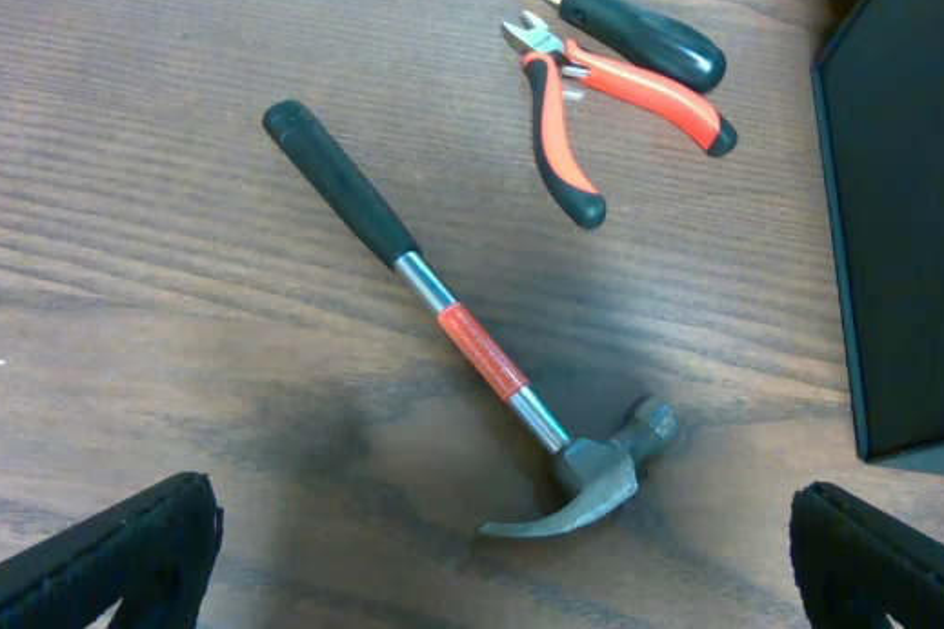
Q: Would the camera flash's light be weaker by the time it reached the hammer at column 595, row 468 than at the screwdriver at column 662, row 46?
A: No
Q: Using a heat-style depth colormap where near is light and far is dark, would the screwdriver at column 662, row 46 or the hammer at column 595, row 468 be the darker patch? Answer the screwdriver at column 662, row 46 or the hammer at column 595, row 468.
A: The screwdriver
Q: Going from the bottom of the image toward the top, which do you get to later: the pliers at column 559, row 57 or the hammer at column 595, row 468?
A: The pliers
